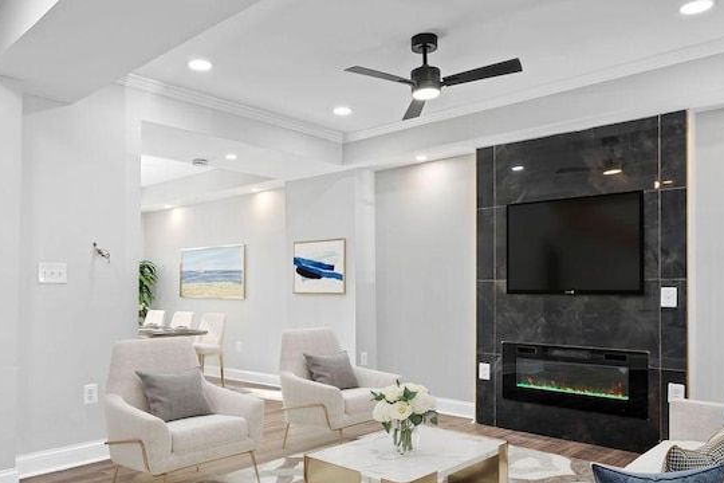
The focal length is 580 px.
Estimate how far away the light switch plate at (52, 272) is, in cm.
377.9
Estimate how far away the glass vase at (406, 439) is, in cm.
286.3
